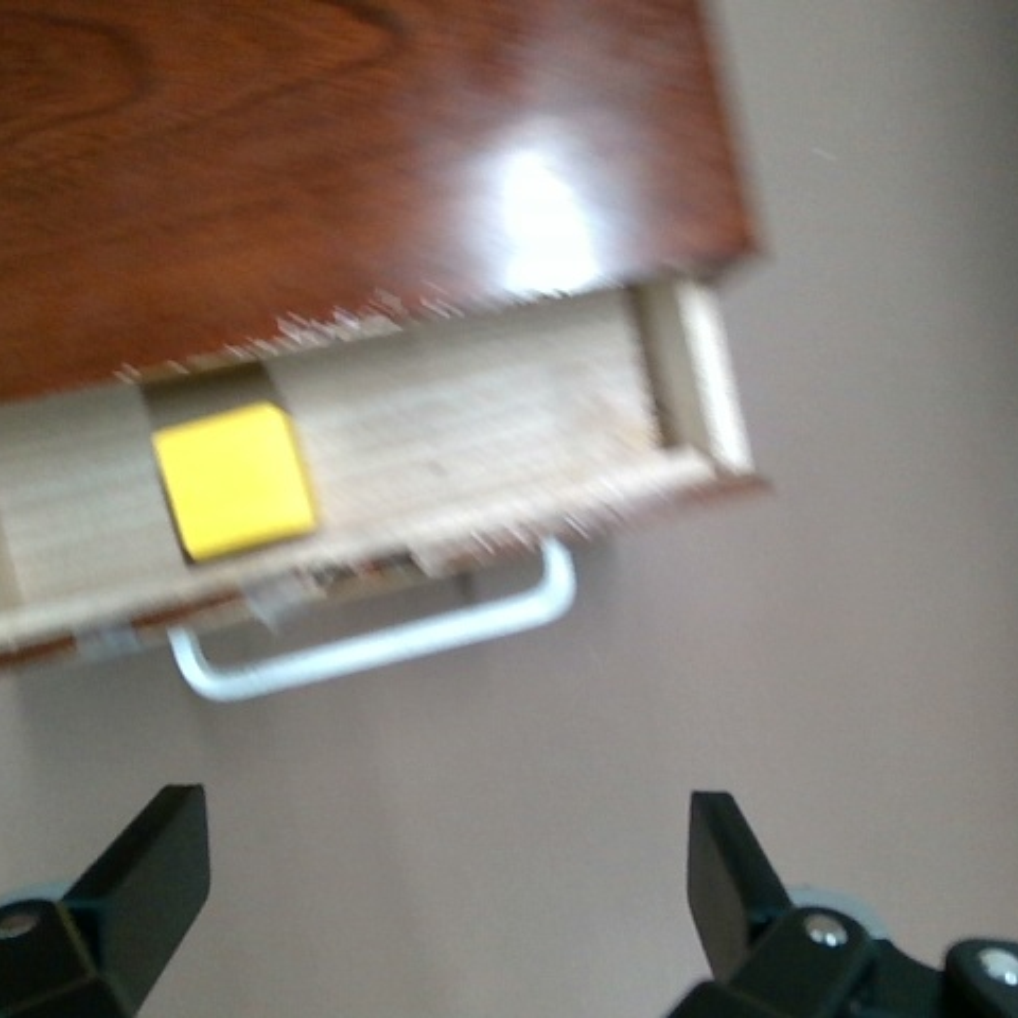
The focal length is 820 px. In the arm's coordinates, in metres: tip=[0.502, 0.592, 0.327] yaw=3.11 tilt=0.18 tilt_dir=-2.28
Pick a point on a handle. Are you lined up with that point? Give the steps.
Handle: pixel (474, 624)
Spot straight below the gripper: (423, 627)
Gap right in the image ≈ 0.017 m
Gap up in the image ≈ 0.018 m
Image right, in the arm's axes = (cos(yaw), sin(yaw)) = (cos(3.11), sin(3.11)) = (-1.000, 0.032)
Image up, in the arm's axes = (-sin(yaw), cos(yaw)) = (-0.032, -1.000)
Move = gap right × image right + gap up × image up = 0.017 × (-1.000, 0.032) + 0.018 × (-0.032, -1.000) = (-0.018, -0.017) m
Target = tip + move = (0.502, 0.592) + (-0.018, -0.017) = (0.484, 0.575) m
Length of the move = √((-0.018)² + (-0.017)²) = 0.025 m
Lined up (within 0.02 m)? 0.025 ≥ 0.02, so no
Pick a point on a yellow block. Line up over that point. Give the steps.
Yellow block: pixel (234, 476)
Spot straight below the gripper: (423, 627)
Gap right in the image ≈ -0.077 m
Gap up in the image ≈ 0.079 m
Image right, in the arm's axes = (cos(yaw), sin(yaw)) = (cos(3.11), sin(3.11)) = (-1.000, 0.032)
Image up, in the arm's axes = (-sin(yaw), cos(yaw)) = (-0.032, -1.000)
Move = gap right × image right + gap up × image up = -0.077 × (-1.000, 0.032) + 0.079 × (-0.032, -1.000) = (0.074, -0.081) m
Target = tip + move = (0.502, 0.592) + (0.074, -0.081) = (0.576, 0.511) m
Length of the move = √(0.074² + (-0.081)²) = 0.110 m
Already lined up (within 0.02 m)? 0.110 ≥ 0.02, so no
